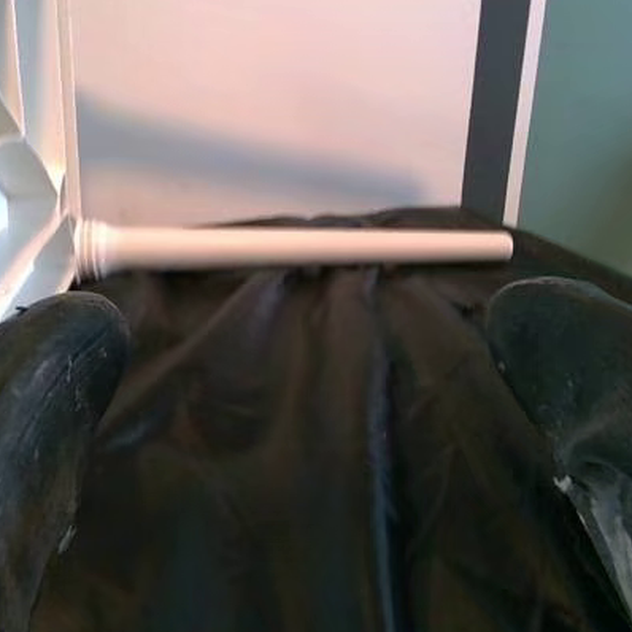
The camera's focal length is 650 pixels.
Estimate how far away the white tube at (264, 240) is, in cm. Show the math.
Real span ≈ 35.5 cm
Edges: (73, 248), (504, 231)
Apparent span = √((504 − 73)² + (248 − 231)²) = 431 px
Distance from the camera = focal length × real span ÷ apparent span = 650 × 35.5 ÷ 431 = 53.5 cm
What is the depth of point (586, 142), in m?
0.893
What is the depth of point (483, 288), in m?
0.483
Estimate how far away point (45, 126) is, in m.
0.436
